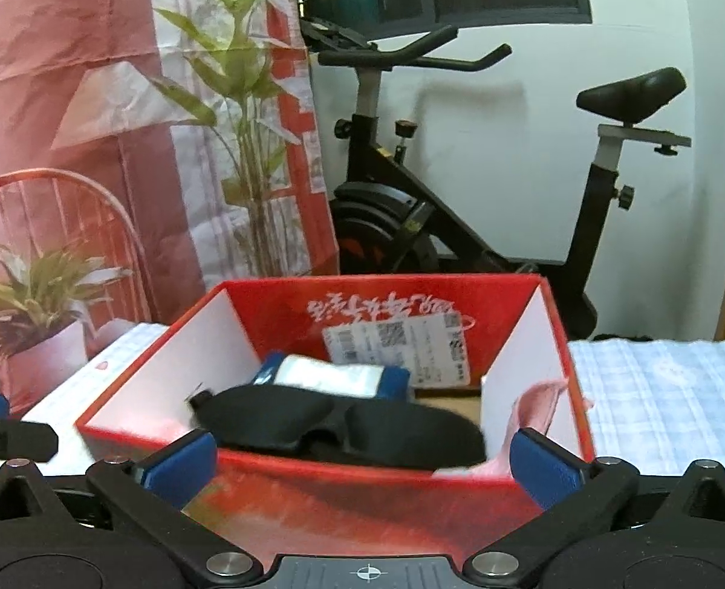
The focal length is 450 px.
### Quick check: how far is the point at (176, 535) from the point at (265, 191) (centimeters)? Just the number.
91.8

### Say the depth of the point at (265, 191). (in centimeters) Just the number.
92.4

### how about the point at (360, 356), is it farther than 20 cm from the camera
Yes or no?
yes

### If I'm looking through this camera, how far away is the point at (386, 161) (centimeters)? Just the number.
108.1

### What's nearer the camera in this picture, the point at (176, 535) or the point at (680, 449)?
point at (176, 535)

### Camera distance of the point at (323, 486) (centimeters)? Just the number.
19.8

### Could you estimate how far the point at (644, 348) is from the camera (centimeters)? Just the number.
46.3

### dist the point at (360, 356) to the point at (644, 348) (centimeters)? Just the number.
34.3

